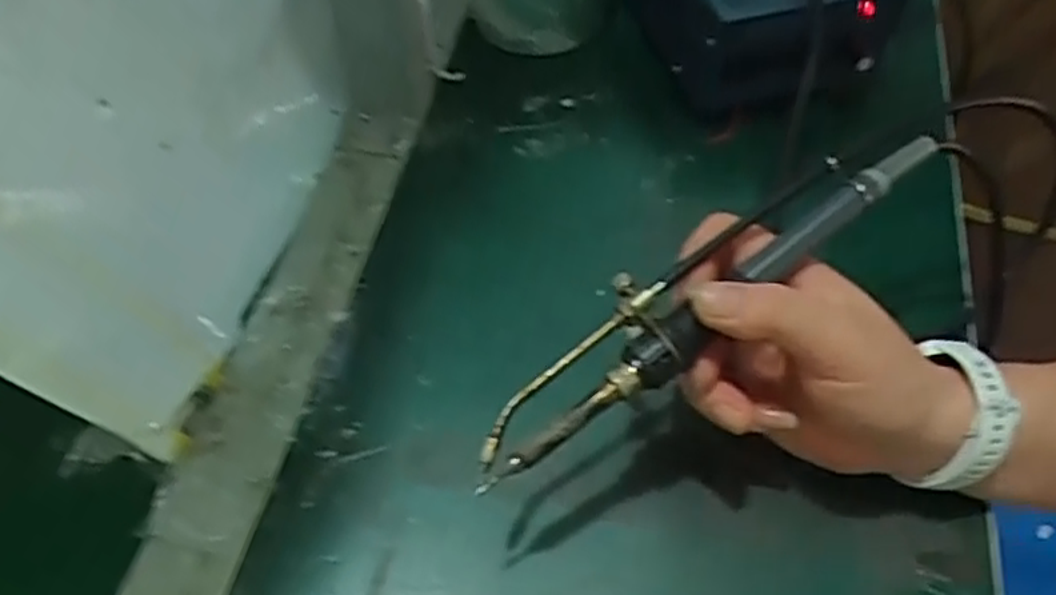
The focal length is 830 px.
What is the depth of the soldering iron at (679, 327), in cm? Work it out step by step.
Edges: (479, 493), (925, 136)
Physical size across the view ≈ 21.1 cm
Apparent size = √((925 - 479)² + (493 - 136)²) = 571 px
Distance = focal length · physical size / apparent size = 830 · 21.1 / 571 = 30.7 cm
